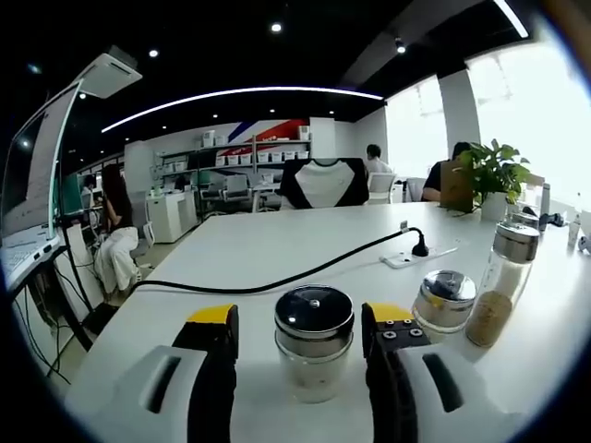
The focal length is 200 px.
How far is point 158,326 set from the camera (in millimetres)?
158

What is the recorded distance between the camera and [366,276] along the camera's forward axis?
286 millimetres

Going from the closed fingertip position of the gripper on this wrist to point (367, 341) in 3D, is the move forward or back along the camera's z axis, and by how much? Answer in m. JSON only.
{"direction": "back", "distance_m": 0.042}

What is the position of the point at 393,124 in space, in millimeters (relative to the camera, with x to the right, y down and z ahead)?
(1921, -2021, 3400)

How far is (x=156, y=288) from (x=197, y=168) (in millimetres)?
3392

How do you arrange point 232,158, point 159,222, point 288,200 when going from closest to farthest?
point 288,200 → point 159,222 → point 232,158

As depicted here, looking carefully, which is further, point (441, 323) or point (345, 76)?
point (345, 76)

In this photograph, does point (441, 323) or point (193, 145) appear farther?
point (193, 145)

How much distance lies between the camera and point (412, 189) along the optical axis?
1560 millimetres

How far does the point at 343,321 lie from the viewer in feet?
0.273

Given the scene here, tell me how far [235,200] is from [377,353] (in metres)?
4.072

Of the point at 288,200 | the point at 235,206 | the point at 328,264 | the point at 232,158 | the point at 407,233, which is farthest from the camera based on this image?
the point at 232,158

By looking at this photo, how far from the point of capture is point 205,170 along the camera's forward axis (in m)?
3.160

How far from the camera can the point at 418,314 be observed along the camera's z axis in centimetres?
9.8

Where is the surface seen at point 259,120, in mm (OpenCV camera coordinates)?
(-1109, -2600, 4506)

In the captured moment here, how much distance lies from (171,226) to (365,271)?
306.6cm

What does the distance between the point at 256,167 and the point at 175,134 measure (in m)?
2.613

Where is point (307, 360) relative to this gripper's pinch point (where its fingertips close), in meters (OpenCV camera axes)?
(0.005, 0.023, -0.041)

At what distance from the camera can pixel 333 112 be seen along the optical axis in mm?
4590

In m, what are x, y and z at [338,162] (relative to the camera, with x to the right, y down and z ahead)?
(0.197, -0.314, 1.022)

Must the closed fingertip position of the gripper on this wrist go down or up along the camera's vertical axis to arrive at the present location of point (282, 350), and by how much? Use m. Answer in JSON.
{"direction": "down", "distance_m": 0.022}

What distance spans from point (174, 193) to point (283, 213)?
300.2 cm

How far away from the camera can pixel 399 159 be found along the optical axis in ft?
11.302

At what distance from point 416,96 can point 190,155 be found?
4.230m

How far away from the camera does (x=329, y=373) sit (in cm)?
8.8

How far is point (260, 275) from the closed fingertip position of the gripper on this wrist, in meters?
0.193

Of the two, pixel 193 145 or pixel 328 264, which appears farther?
pixel 193 145
